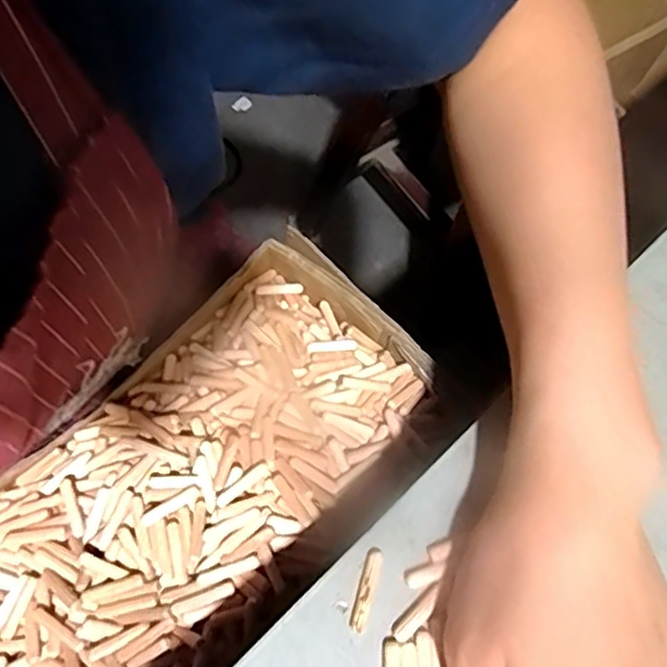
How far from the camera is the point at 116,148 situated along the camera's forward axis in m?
0.22

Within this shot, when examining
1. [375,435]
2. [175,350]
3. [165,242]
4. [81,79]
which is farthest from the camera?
[175,350]

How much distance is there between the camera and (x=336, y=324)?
39.8 centimetres

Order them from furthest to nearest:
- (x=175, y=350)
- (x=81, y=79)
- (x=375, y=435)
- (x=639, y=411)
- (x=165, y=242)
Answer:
(x=175, y=350), (x=375, y=435), (x=165, y=242), (x=639, y=411), (x=81, y=79)

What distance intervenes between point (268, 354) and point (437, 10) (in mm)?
199

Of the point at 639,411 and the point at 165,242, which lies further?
the point at 165,242

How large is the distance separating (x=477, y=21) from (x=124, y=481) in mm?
271

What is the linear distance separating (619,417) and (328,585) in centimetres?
12.6

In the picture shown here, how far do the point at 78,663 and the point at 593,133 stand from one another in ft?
1.07

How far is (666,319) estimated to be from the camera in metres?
0.31

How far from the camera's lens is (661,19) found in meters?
0.64

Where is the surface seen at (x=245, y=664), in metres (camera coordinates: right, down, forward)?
(-0.032, 0.120, 0.239)

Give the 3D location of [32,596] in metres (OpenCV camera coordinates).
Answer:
(-0.144, 0.126, 0.321)

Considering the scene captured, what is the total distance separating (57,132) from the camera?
0.20 metres

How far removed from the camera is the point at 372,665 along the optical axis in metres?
0.24

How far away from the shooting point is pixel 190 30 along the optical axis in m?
0.22

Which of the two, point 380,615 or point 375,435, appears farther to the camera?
point 375,435

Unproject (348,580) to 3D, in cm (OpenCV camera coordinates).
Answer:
(0.6, 9.5, 25.2)

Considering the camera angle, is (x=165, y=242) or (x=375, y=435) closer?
(x=165, y=242)

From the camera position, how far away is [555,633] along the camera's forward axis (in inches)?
8.24

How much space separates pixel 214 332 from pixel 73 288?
0.15 meters

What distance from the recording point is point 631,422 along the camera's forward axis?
234 millimetres

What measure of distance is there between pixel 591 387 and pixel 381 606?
0.12 meters
